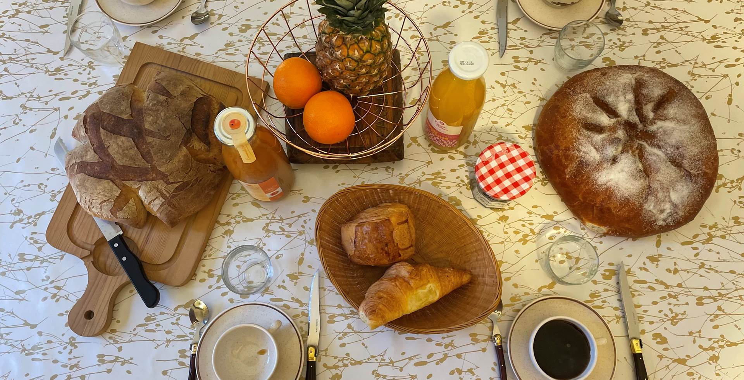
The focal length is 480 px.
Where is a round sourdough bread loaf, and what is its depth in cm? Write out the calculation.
Position in the image: (627, 151)
Edge pixels: (548, 100), (706, 198)
Apparent span = sqrt((706 - 548)^2 + (198 - 100)^2) = 186 px
True span ≈ 24.7 cm
Distance = focal length * true span / apparent span = 480 * 24.7 / 186 = 63.7 cm
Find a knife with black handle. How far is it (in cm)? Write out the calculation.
Position in the image: (120, 247)
Edge pixels: (55, 142), (155, 305)
Apparent span = sqrt((155 - 55)^2 + (305 - 142)^2) = 191 px
True span ≈ 26.0 cm
Distance = focal length * true span / apparent span = 480 * 26.0 / 191 = 65.3 cm
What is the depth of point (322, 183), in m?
0.710
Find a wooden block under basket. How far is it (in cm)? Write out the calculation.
Position in the image: (359, 138)
Edge pixels: (287, 150), (402, 108)
Apparent span = sqrt((402 - 287)^2 + (150 - 108)^2) = 122 px
True span ≈ 17.1 cm
Distance = focal length * true span / apparent span = 480 * 17.1 / 122 = 67.3 cm
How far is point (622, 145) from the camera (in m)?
0.633
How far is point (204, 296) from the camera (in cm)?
67.0
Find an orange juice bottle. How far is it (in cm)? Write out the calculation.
Position in the image: (457, 97)
Edge pixels: (440, 148), (474, 42)
Apparent span = sqrt((474 - 440)^2 + (148 - 42)^2) = 111 px
True span ≈ 14.1 cm
Distance = focal length * true span / apparent span = 480 * 14.1 / 111 = 61.0 cm
